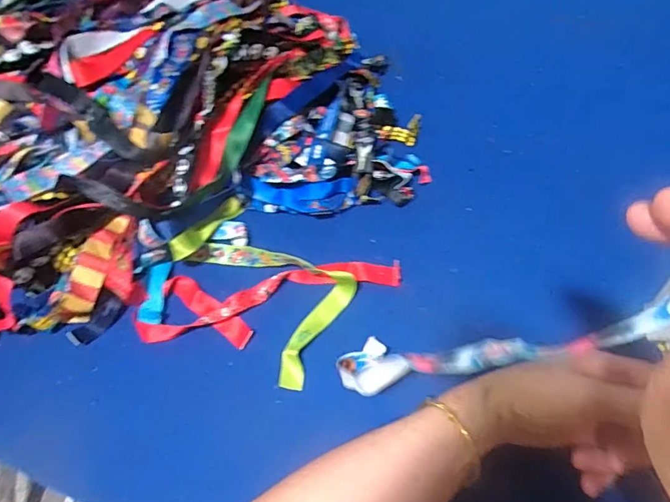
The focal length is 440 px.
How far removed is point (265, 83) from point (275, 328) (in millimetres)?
242

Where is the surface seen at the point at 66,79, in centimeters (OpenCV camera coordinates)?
(-25.1, -16.1, 41.7)

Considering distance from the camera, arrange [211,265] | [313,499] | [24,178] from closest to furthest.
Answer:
1. [313,499]
2. [24,178]
3. [211,265]

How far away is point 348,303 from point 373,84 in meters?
0.269

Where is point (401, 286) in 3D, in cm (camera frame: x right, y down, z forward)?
(6.6, 3.5, 43.6)

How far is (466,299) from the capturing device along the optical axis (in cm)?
42.8

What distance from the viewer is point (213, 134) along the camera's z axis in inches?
16.58

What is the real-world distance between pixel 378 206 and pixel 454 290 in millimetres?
118

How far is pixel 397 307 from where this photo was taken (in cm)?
42.8

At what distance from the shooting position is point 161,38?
0.447 metres

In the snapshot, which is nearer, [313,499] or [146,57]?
[313,499]

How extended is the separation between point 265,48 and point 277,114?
0.070 meters

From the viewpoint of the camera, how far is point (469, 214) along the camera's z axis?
1.534 feet

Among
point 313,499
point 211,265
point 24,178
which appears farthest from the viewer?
point 211,265

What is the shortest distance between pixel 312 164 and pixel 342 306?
15.6 centimetres

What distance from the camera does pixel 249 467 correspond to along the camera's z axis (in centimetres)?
36.8

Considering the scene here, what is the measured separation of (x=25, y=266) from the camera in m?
0.385

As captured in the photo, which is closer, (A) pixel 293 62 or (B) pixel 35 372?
(B) pixel 35 372

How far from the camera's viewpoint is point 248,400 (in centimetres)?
38.4

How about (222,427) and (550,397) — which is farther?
(222,427)

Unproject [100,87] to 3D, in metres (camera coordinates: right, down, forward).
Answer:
(-0.231, -0.161, 0.439)

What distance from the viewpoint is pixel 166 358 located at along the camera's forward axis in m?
0.402

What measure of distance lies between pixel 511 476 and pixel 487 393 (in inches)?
5.32
